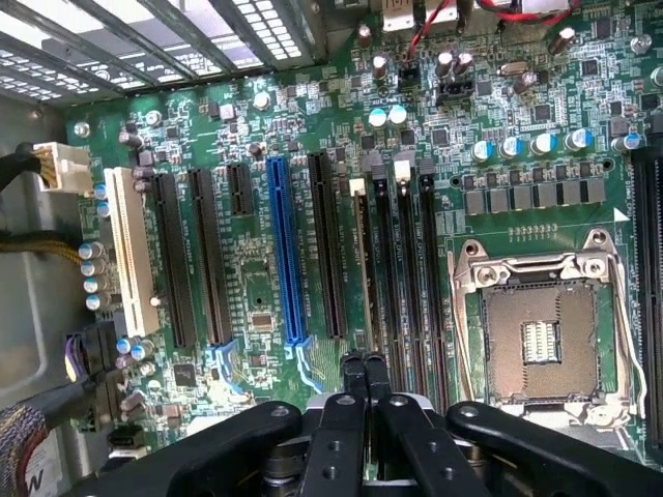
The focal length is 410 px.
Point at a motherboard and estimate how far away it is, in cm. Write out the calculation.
Position in the image: (427, 207)
Endpoints: (83, 228), (637, 231)
Size in the image = sqrt((637 - 83)^2 + (231 - 228)^2) = 554 px
Real size ≈ 27.6 cm
Distance from the camera = focal length * real size / size in the image = 410 * 27.6 / 554 = 20.4 cm
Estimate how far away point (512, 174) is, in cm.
18.6
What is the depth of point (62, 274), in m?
0.212
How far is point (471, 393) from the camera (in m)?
0.193
